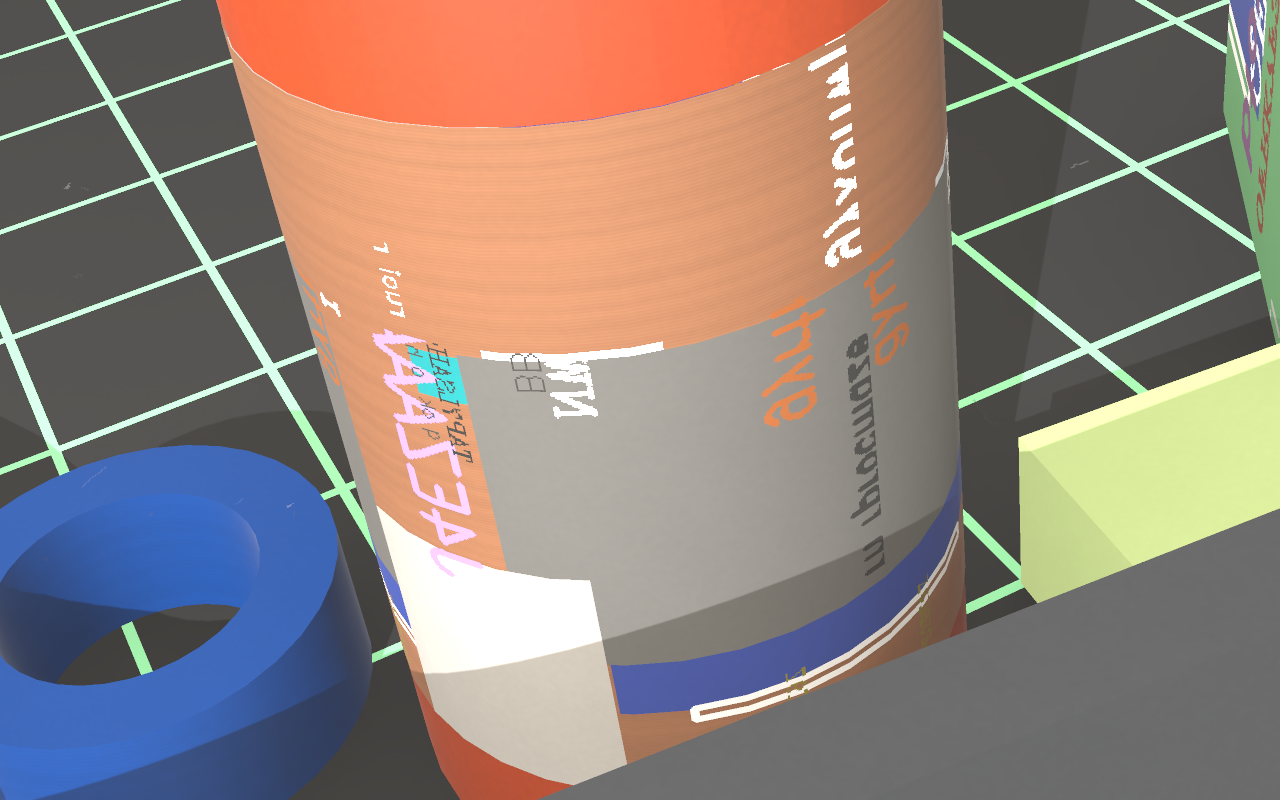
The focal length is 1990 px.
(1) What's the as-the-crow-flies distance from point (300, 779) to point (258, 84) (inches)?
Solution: 3.7 inches
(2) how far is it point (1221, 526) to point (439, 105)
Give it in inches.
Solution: 4.0 inches
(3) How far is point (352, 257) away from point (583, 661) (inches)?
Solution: 1.8 inches
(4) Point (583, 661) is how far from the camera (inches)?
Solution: 7.6 inches
